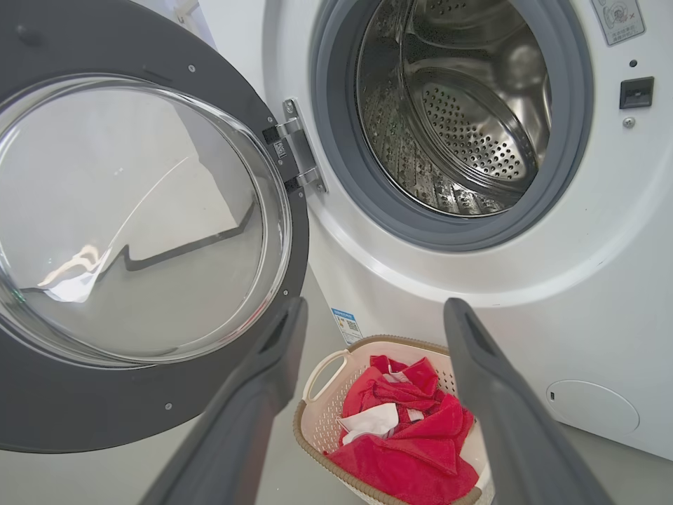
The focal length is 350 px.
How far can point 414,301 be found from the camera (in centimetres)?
50.6

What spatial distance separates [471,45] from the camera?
21.68 inches

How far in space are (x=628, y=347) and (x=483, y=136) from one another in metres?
0.440

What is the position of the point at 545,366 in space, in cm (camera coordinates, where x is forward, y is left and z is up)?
(40.8, -25.9, -14.2)

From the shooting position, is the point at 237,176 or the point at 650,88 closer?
the point at 650,88

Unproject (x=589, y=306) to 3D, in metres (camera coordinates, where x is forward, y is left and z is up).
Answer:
(0.328, -0.256, -0.055)

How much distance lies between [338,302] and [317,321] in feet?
0.715

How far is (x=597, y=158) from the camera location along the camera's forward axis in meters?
0.274

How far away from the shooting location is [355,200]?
48.6cm

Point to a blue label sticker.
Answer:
(345, 324)

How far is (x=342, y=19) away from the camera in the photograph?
362mm

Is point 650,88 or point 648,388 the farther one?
point 648,388

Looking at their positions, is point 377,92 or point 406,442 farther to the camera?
point 377,92

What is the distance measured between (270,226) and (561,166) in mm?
350

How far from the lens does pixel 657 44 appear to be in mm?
212

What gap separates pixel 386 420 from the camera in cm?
46.2

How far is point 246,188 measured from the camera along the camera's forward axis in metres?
0.454

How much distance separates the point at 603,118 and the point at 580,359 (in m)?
0.263
